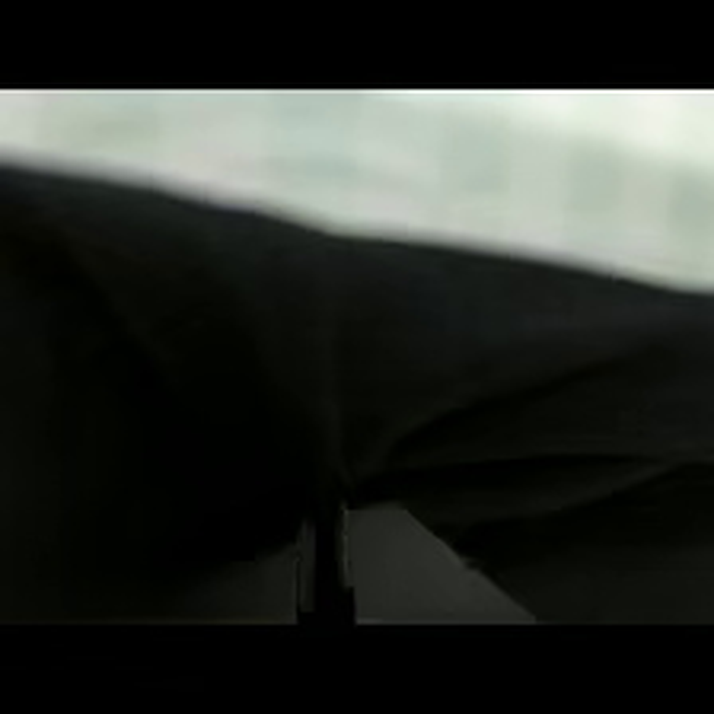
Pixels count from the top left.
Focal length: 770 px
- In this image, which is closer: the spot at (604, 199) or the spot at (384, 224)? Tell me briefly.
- The spot at (384, 224) sits closer.
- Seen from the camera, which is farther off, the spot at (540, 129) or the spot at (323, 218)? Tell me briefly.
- The spot at (540, 129), by depth.
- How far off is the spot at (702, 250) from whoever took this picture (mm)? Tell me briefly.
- Looks like 410 mm.
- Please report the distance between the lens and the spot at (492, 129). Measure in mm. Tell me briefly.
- Somewhere near 324 mm.
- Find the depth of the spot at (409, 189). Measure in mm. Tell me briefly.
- The spot at (409, 189) sits about 308 mm away.
